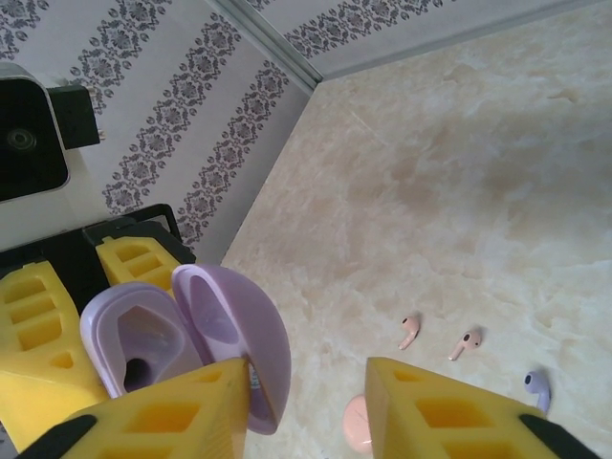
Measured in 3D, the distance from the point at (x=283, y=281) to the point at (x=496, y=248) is 0.304 metres.
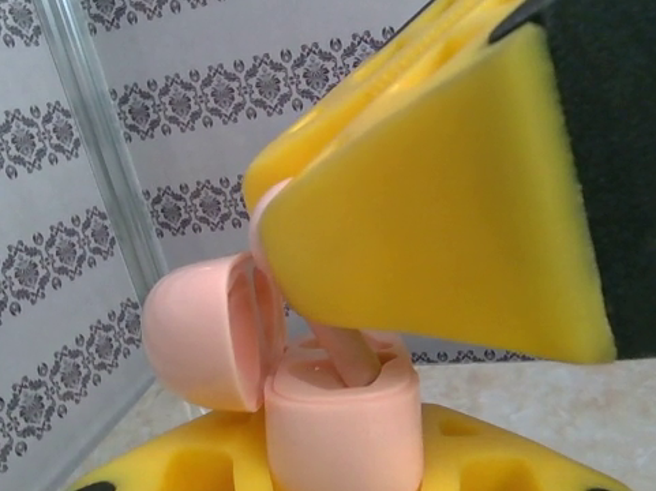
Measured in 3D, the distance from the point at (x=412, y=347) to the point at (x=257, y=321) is 0.635 metres.
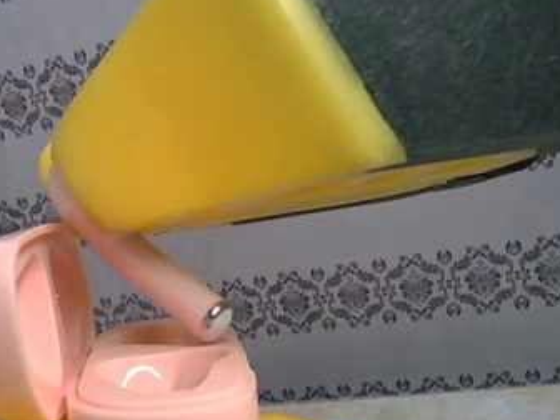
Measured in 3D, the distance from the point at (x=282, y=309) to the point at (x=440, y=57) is 0.626 metres.
